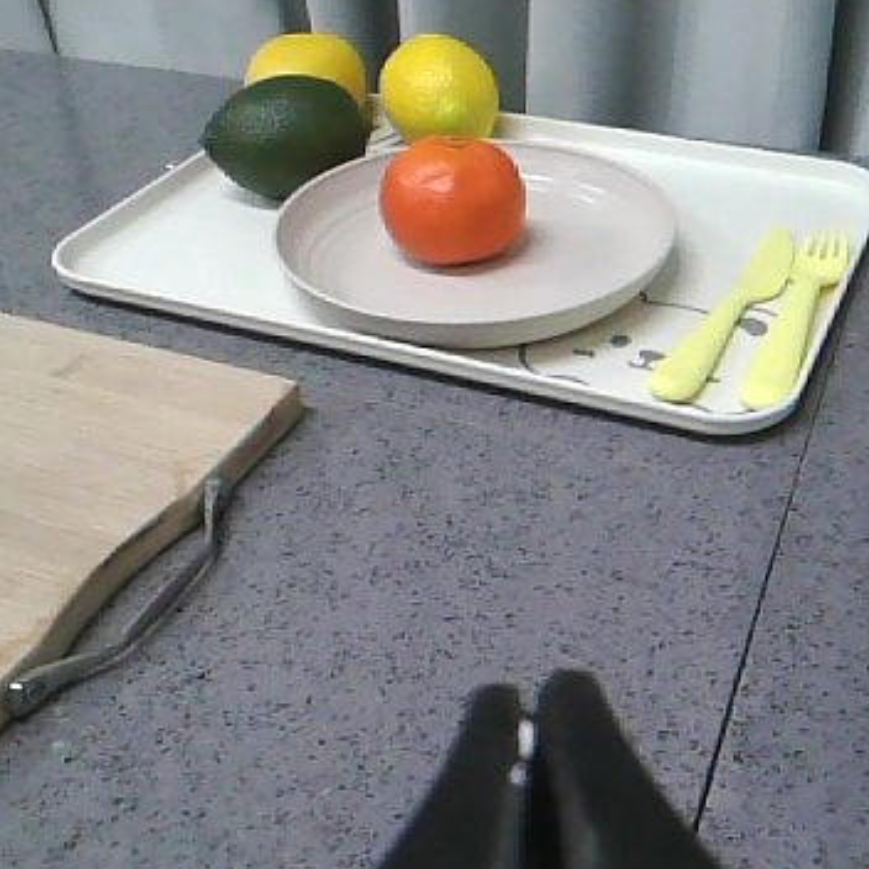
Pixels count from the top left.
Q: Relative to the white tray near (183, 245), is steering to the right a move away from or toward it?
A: away from
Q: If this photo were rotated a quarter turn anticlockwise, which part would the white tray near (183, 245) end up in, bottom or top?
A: bottom
